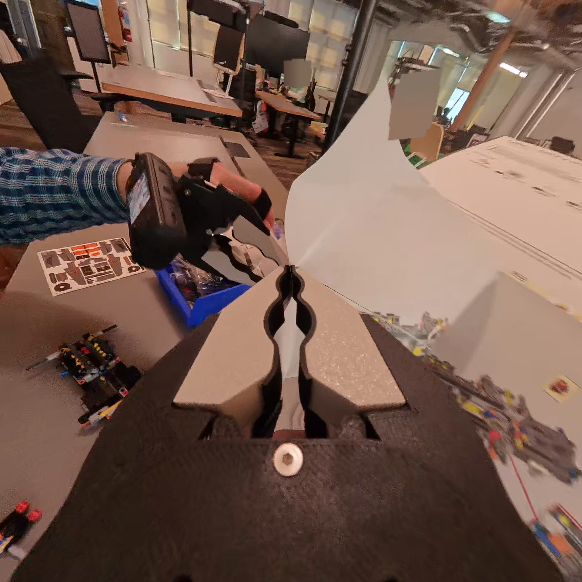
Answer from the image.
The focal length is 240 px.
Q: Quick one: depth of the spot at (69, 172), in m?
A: 0.282 m or so.
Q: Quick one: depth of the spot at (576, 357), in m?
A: 0.186 m or so.
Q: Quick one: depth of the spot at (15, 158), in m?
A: 0.287 m or so.
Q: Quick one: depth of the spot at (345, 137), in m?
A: 0.135 m or so.
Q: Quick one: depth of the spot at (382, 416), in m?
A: 0.061 m or so.
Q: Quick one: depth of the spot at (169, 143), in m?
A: 1.199 m or so.
